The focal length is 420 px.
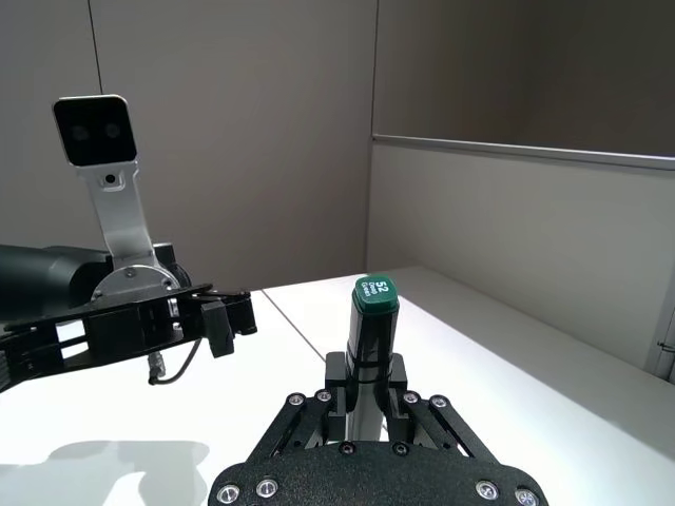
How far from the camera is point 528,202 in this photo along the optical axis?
0.92 metres

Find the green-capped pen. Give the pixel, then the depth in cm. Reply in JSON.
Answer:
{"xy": [371, 332], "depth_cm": 14.0}

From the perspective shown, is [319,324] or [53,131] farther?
[53,131]

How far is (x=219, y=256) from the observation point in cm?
167.3

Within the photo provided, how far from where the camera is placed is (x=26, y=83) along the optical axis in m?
1.23

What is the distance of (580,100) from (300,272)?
1.67 meters

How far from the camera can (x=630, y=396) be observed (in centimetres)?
68.3

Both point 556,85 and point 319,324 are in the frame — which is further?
point 556,85

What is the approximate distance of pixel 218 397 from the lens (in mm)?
635

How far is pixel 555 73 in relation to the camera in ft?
7.11

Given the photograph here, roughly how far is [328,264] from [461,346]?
1189 mm

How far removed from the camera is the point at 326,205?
1.85 meters

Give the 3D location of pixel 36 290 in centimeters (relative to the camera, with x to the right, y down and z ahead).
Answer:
(-25.7, 3.1, 34.7)

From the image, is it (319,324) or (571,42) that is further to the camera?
(571,42)

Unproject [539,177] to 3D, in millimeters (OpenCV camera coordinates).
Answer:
(430, -165, 888)

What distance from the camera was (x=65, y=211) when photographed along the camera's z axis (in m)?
1.38

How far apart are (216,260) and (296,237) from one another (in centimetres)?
35.8

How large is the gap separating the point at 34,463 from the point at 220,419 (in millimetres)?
222
